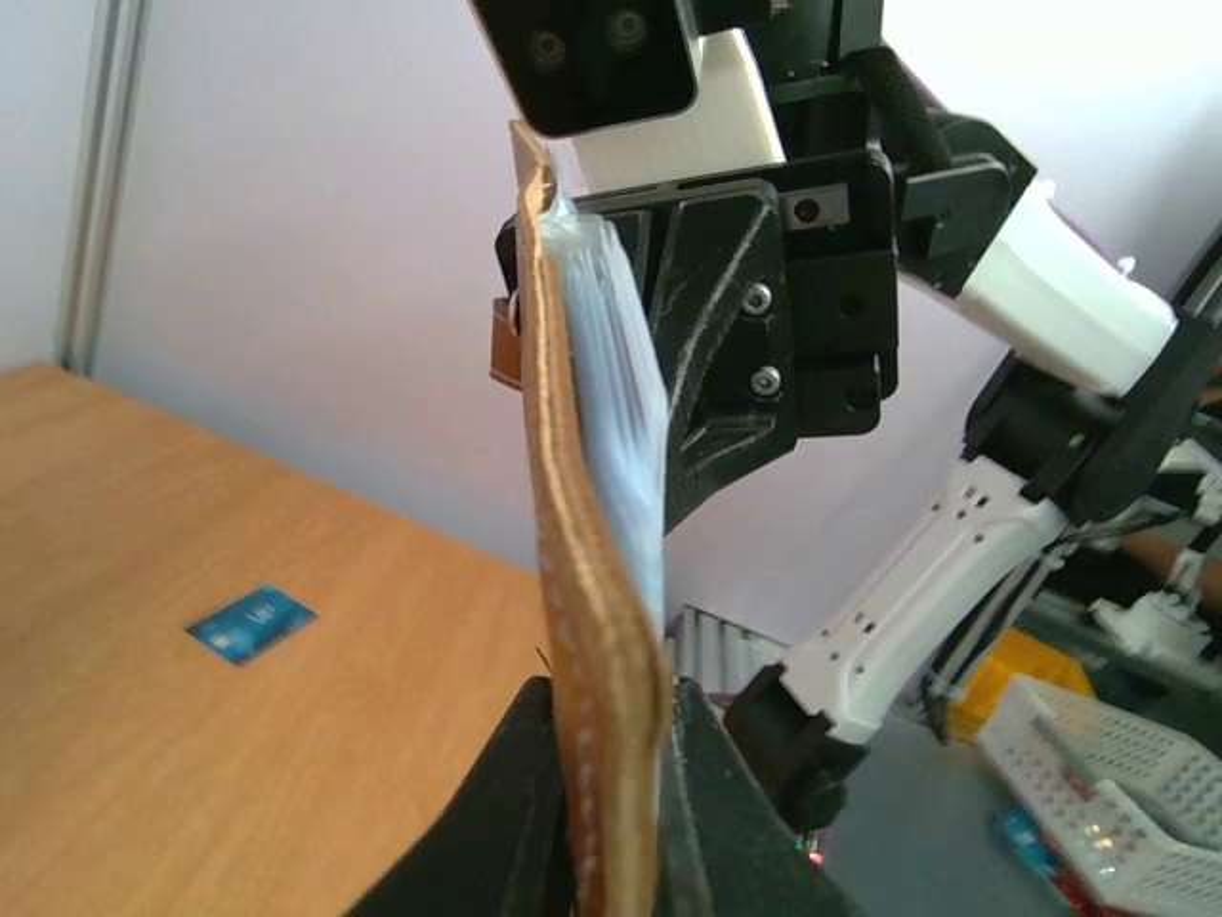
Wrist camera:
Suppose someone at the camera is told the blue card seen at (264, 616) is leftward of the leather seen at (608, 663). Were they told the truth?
yes
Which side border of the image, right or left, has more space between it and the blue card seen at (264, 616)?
right
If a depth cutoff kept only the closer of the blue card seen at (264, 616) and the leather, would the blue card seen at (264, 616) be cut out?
yes
